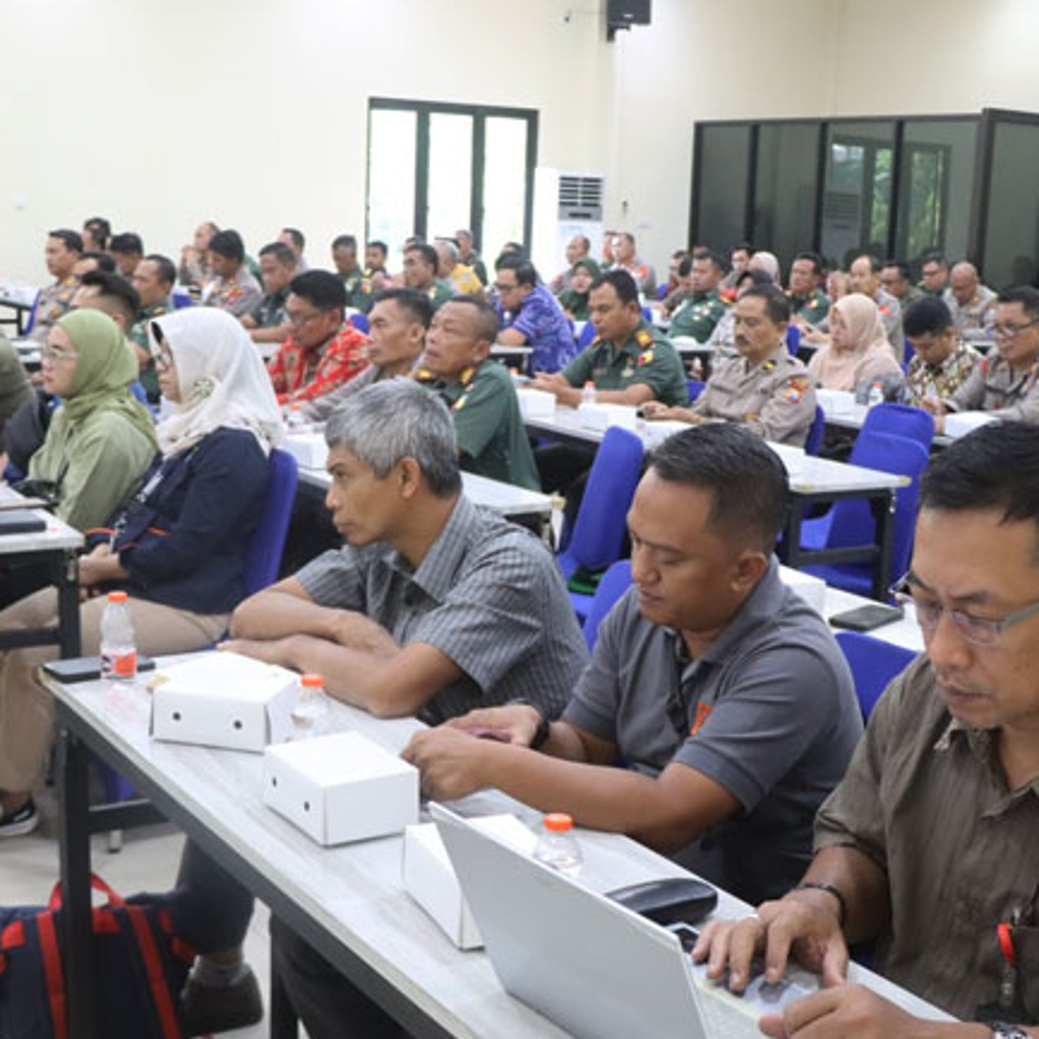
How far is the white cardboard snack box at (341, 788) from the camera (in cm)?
181.9
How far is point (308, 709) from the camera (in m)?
2.186
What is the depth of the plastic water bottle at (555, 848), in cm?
167.2
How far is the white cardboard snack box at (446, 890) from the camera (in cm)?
159.6
